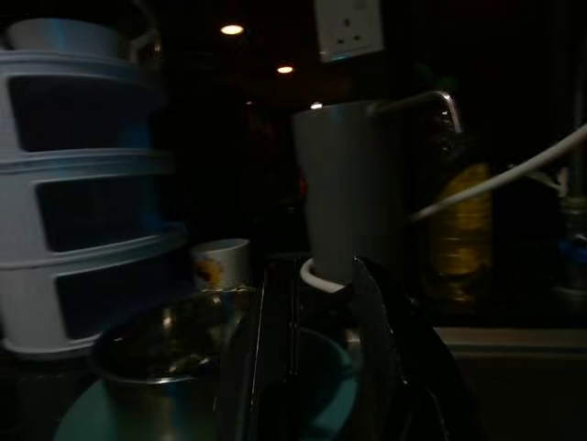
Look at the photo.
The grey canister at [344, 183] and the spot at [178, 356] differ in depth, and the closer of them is the spot at [178, 356].
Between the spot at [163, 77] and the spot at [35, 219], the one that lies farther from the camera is the spot at [163, 77].
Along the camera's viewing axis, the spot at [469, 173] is 43.0 cm out.
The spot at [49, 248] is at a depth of 38.6 cm.
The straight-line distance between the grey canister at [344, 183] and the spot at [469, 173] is 15.2 cm.
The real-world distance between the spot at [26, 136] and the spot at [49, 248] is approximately 11.9 cm.
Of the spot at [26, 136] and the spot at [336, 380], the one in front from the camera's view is the spot at [336, 380].
